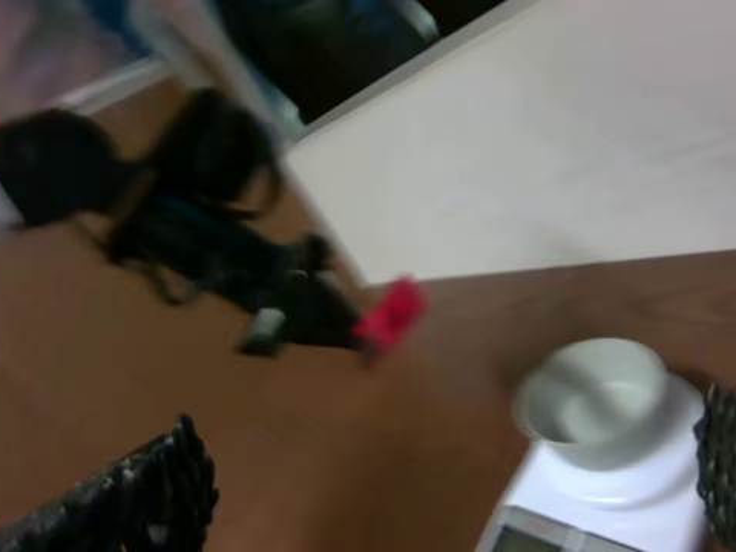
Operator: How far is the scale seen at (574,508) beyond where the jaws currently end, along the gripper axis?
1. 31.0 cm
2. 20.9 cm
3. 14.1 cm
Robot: 2.
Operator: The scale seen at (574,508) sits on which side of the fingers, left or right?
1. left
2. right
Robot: 2.
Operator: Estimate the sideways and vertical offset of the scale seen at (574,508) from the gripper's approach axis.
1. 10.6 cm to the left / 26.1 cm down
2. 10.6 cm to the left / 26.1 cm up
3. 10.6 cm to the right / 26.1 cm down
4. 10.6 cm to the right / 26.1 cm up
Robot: 3.
